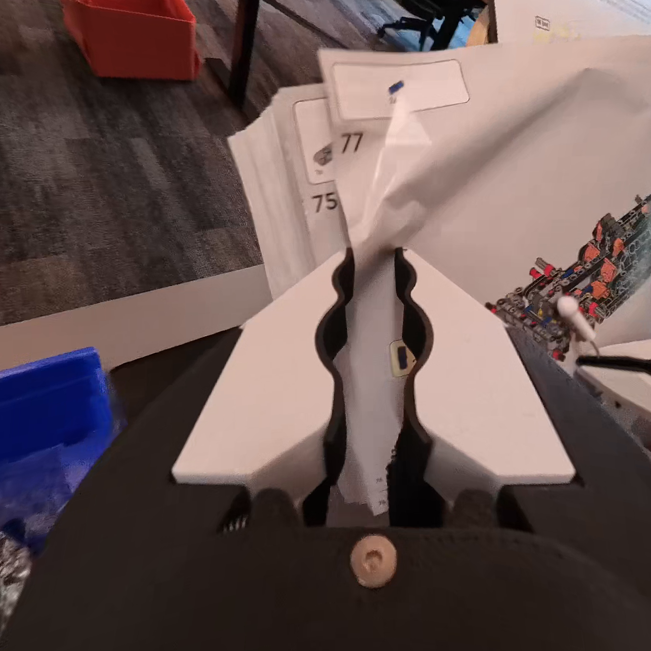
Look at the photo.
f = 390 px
Input: Which one is deeper in the image, the point at (x=501, y=294) or the point at (x=84, y=450)?
Output: the point at (x=84, y=450)
Input: Along the viewing direction, how far away is the point at (x=213, y=129)?
Output: 169 centimeters
Input: Is the point at (x=385, y=190) nearer than 30 centimeters to the camera or not?
Output: yes
Input: How far away from the viewer does the point at (x=73, y=118) sit?
Output: 150 centimeters
Input: Tell me the distance between the camera and the point at (x=557, y=213).
Output: 16 centimeters
Input: Give the depth of the point at (x=559, y=304) relative to the camera.
Output: 18 centimeters
